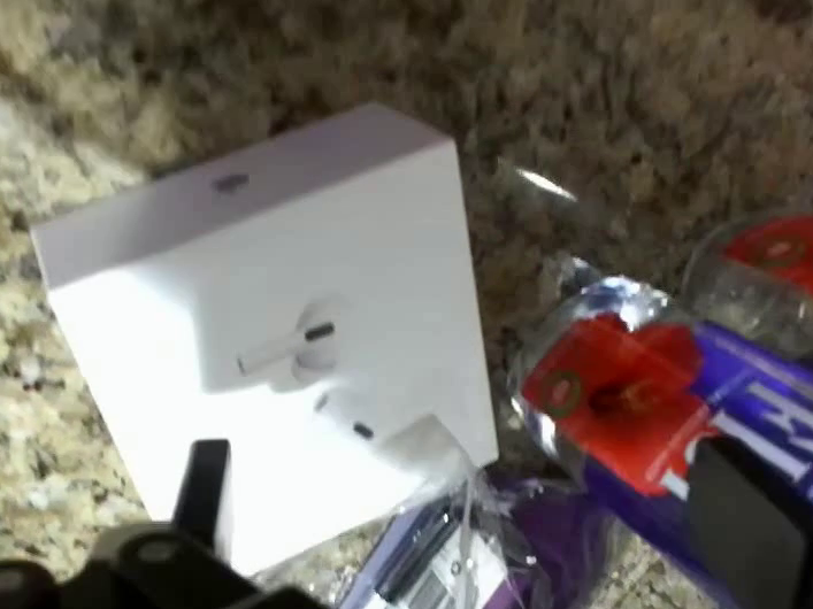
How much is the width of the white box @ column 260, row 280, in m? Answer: 0.100 metres
